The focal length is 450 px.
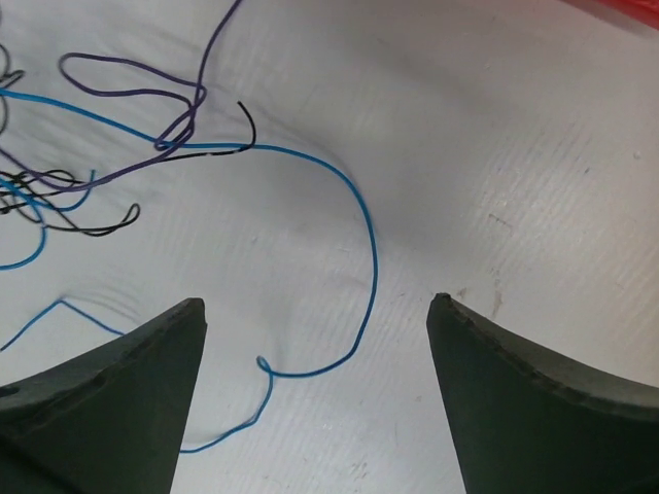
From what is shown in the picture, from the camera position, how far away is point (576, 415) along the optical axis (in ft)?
0.21

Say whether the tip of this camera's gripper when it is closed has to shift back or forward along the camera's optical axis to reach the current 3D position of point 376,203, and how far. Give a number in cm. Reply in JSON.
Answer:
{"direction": "forward", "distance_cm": 4.6}

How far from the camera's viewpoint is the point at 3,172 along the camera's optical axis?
21.5 centimetres

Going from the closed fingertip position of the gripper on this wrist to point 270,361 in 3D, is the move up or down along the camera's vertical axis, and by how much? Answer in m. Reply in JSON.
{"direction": "down", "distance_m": 0.042}

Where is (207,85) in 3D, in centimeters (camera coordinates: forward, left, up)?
(18.8, 5.3, 7.0)

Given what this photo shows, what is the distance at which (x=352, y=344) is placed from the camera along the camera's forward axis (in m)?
0.22

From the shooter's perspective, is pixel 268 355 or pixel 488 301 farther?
pixel 268 355

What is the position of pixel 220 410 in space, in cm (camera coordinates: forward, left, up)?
(24.4, 6.1, -9.1)

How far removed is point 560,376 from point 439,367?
6.0cm

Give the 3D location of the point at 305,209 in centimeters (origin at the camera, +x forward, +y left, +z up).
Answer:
(20.0, 1.2, 1.7)

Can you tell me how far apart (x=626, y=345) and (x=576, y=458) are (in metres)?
0.17

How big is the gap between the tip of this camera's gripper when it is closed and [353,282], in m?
0.06

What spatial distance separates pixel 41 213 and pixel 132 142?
6.7 centimetres

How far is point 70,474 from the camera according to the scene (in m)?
0.07

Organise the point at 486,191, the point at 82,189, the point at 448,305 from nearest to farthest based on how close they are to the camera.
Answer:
the point at 448,305
the point at 486,191
the point at 82,189

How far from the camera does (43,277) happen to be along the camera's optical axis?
233 millimetres

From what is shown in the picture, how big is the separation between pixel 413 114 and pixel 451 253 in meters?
0.06

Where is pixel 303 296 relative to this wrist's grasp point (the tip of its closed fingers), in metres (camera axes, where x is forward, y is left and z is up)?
(0.065, 0.007, -0.007)

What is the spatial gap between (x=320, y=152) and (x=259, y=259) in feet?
0.19

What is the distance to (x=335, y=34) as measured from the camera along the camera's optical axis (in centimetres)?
17.5

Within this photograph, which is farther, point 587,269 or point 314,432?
point 314,432

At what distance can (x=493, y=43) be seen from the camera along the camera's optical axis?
16.9cm

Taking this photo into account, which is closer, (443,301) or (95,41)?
(443,301)

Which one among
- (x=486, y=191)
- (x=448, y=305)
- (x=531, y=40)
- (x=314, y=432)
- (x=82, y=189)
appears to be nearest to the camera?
(x=448, y=305)

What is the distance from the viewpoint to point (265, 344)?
226 mm

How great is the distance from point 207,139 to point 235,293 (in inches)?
2.97

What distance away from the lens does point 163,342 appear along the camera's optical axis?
10.6 cm
